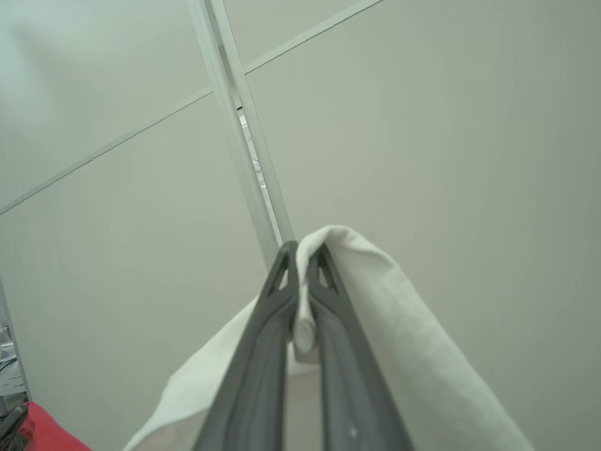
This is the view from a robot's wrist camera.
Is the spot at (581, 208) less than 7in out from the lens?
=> no
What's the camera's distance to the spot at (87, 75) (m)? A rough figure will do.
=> The spot at (87, 75) is at a depth of 0.65m.
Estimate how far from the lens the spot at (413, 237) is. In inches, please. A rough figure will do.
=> Along the camera's viewing axis, the spot at (413, 237) is 19in out.
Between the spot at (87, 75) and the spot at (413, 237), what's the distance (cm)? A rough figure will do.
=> The segment joining the spot at (87, 75) and the spot at (413, 237) has a length of 75cm.
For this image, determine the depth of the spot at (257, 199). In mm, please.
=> Relative to the camera, the spot at (257, 199) sits at a depth of 550mm.
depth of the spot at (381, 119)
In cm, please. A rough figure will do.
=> The z-distance from the camera to the spot at (381, 119) is 48cm.
